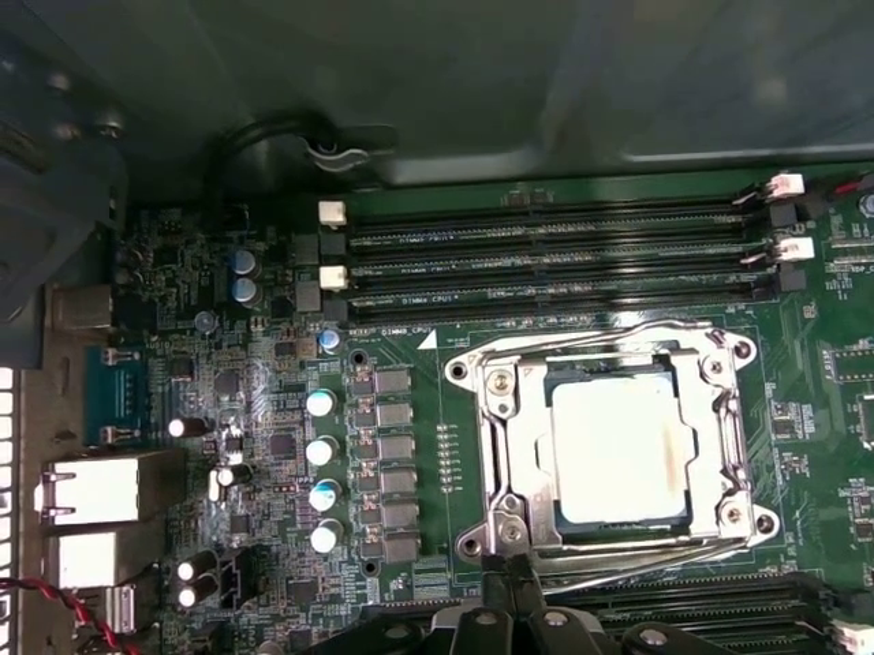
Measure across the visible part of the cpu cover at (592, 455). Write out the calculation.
Physical span: about 8.3 cm
Edges: (482, 467), (744, 440)
Apparent span = sqrt((744 - 482)^2 + (467 - 440)^2) = 263 px
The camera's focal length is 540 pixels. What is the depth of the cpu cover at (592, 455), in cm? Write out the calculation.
Depth = focal length * physical span / apparent span = 540 * 8.3 / 263 = 17.0 cm
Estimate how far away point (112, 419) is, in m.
0.168
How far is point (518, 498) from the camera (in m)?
0.168
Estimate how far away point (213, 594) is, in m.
0.165
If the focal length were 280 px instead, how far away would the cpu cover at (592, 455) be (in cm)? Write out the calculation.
Depth = focal length * physical span / apparent span = 280 * 8.3 / 263 = 8.8 cm
